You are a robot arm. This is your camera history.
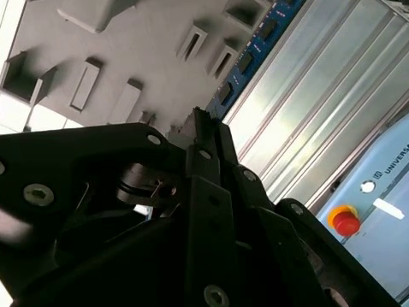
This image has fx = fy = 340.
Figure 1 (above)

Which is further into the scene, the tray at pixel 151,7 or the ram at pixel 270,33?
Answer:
The tray.
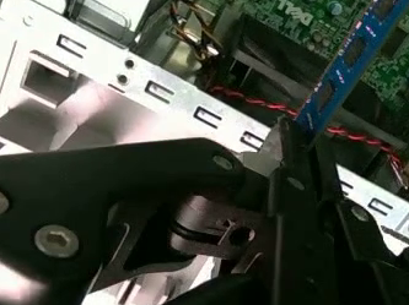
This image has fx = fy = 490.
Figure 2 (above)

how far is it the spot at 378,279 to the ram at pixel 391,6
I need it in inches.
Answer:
3.6 in.
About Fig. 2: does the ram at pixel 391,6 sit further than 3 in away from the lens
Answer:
Yes.
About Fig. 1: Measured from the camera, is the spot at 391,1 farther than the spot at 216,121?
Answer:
Yes.
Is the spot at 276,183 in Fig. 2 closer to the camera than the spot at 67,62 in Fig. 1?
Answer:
Yes.
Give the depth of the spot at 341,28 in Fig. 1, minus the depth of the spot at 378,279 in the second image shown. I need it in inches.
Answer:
10.3 in.
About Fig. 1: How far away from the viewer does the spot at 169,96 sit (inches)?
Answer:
14.5 in.
